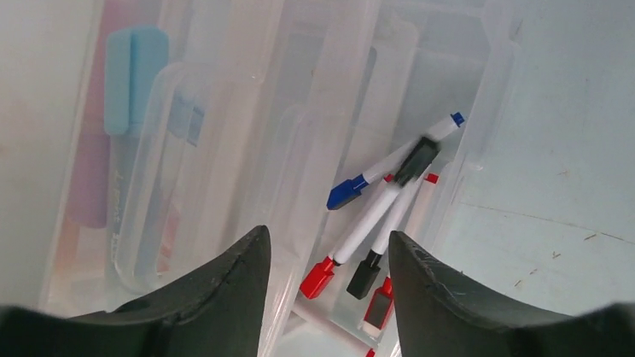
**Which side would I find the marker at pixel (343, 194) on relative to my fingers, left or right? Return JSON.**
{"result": "right"}

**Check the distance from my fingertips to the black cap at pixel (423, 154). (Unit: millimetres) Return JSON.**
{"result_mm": 107}

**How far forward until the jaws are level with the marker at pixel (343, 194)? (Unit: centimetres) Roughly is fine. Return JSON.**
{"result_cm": 8}

